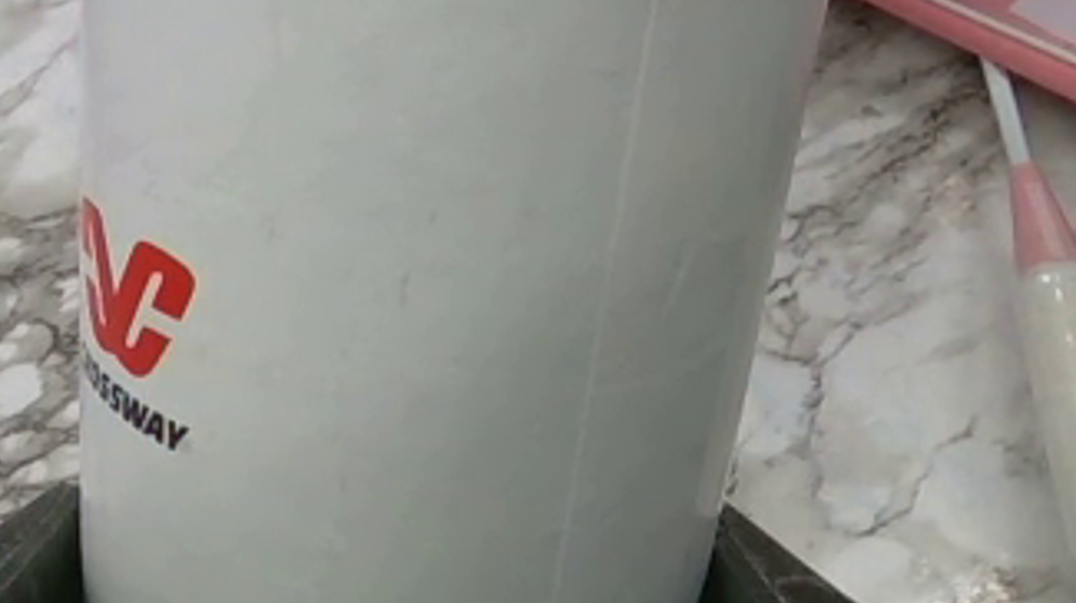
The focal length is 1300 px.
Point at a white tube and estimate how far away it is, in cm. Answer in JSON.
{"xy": [441, 107], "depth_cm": 8.9}
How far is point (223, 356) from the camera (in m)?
0.099
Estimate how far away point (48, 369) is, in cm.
48.0
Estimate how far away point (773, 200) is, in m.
0.107
